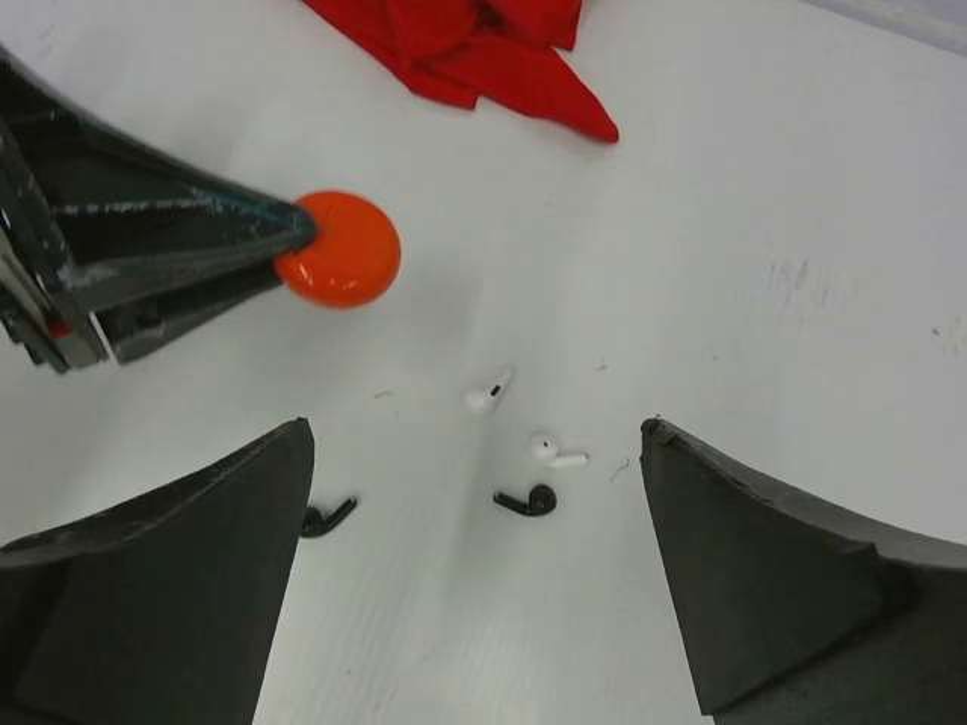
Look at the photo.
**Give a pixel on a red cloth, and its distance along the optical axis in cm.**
[469, 46], 37 centimetres

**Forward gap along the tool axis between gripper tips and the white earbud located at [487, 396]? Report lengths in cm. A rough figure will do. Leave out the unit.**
10

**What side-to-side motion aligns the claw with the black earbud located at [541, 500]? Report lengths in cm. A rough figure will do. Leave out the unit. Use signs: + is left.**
-3

